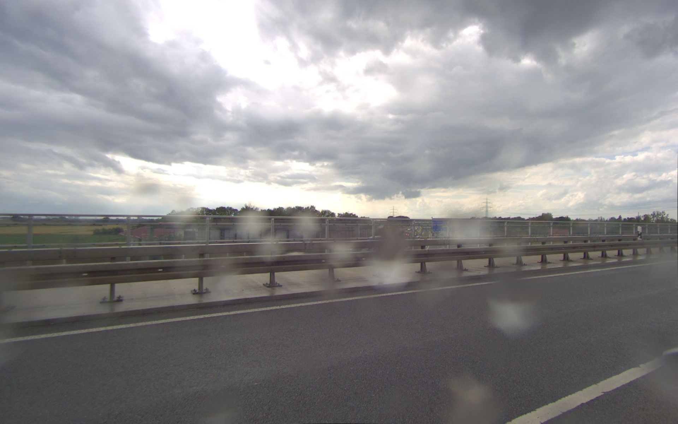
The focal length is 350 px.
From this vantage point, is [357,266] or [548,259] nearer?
[357,266]

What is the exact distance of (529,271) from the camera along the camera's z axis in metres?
9.42

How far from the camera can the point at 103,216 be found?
8.21m

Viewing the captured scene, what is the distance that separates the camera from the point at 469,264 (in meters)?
9.79

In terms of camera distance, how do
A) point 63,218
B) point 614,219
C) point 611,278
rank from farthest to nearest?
point 614,219 > point 611,278 > point 63,218

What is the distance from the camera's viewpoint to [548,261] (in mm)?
10975

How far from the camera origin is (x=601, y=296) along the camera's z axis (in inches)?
258

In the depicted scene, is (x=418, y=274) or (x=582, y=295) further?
(x=418, y=274)

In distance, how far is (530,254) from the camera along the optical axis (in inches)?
505

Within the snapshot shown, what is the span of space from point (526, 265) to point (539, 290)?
317cm

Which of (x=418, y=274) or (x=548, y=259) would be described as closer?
(x=418, y=274)

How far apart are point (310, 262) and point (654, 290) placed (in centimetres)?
742

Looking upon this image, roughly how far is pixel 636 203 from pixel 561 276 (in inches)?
357

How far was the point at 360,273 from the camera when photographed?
8.03 metres

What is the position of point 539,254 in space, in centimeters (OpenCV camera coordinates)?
(661, 129, 1160)

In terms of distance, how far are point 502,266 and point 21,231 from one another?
1147 centimetres

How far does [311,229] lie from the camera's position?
39.5 metres

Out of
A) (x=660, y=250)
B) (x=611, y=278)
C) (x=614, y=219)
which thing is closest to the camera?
(x=611, y=278)

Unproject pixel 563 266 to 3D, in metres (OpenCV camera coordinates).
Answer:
(6.73, 1.52, 10.55)

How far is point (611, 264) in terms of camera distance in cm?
1116

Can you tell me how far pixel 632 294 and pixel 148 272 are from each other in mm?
8891

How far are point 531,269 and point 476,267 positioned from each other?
1625 mm

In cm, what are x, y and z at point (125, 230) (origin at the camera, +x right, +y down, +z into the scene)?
(-522, 37, 840)
